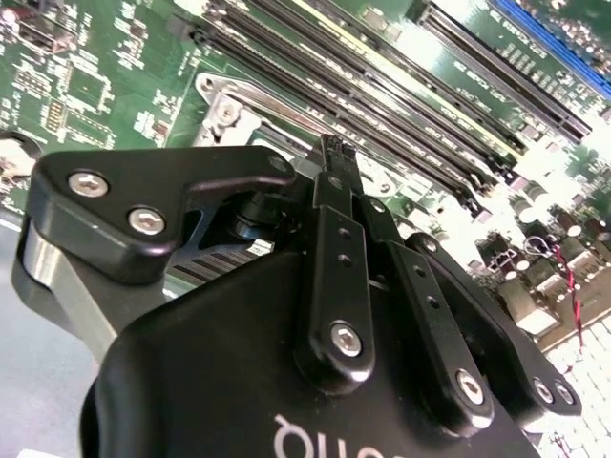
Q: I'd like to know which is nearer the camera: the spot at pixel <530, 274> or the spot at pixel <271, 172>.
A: the spot at pixel <271, 172>
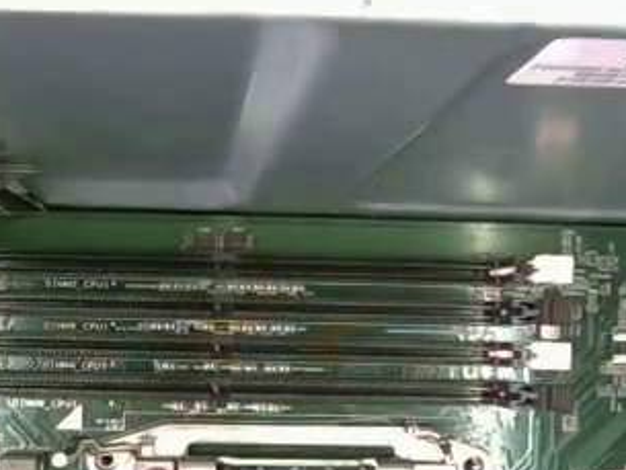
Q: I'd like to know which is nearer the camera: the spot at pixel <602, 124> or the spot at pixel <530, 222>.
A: the spot at pixel <602, 124>
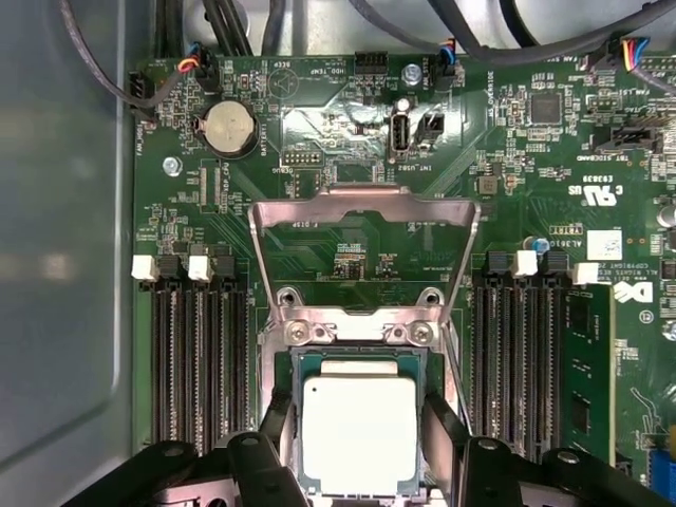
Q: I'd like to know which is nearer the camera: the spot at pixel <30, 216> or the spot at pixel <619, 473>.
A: the spot at pixel <619, 473>
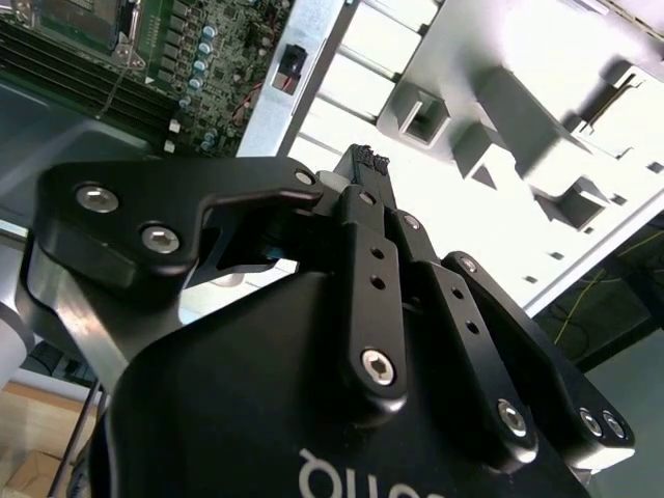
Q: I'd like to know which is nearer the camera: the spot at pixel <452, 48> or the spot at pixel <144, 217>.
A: the spot at pixel <144, 217>
